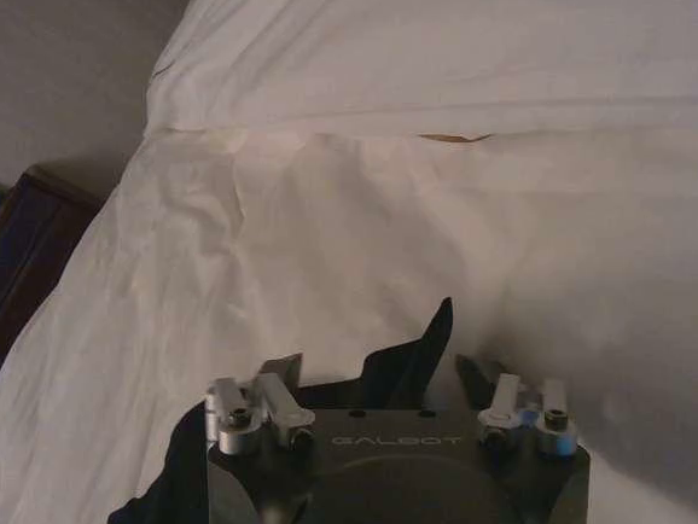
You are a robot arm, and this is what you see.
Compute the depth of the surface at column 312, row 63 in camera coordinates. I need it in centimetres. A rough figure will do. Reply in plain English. Approximately 33cm.
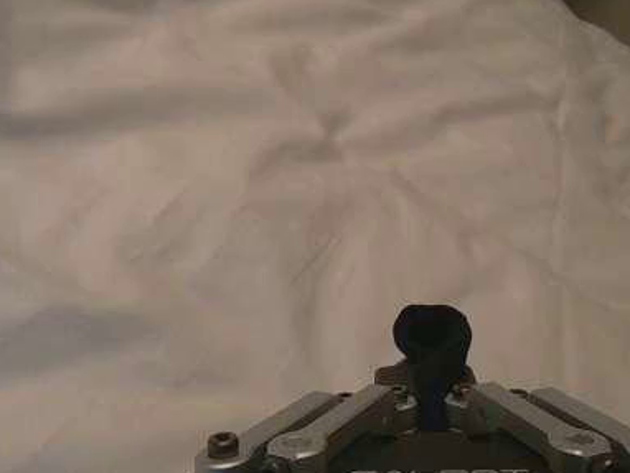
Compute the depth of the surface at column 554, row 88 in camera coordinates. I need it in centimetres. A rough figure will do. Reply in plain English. Approximately 73cm.
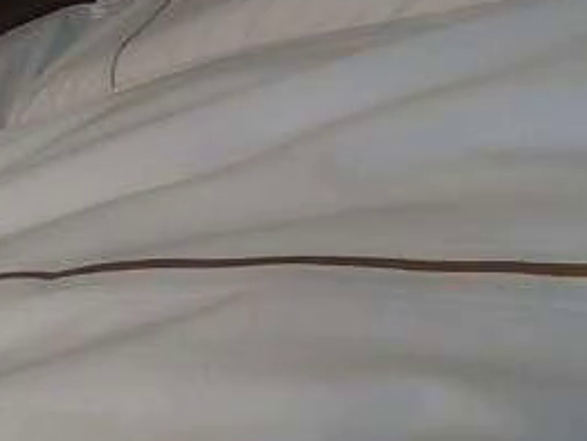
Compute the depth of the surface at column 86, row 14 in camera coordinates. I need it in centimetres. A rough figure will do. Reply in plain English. Approximately 134cm.
